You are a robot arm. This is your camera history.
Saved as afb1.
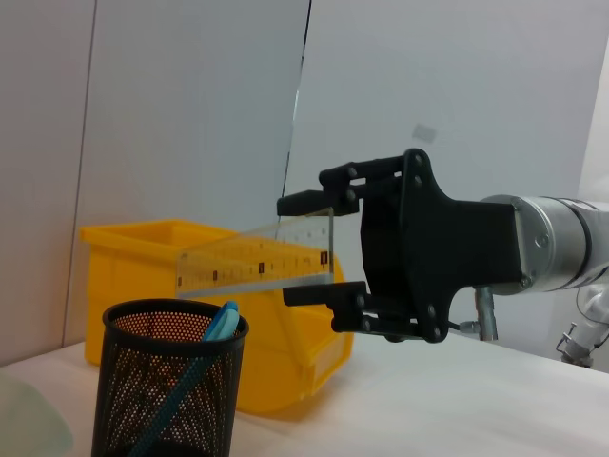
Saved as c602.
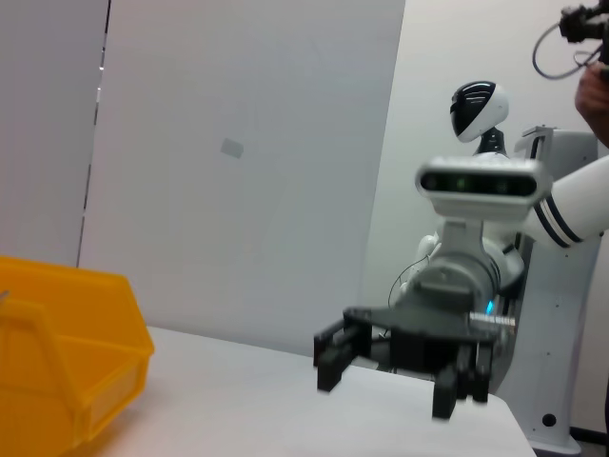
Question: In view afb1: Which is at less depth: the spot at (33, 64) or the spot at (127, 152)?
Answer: The spot at (33, 64)

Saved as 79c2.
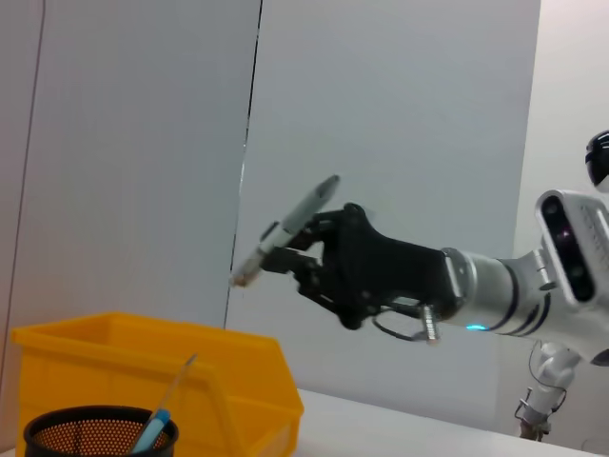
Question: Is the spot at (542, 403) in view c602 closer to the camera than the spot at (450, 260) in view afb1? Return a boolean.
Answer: False

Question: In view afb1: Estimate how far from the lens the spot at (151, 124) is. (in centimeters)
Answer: 60.6 cm

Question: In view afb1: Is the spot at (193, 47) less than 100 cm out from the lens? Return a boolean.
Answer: True

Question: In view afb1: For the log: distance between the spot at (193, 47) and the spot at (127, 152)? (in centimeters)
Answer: 15.1 cm

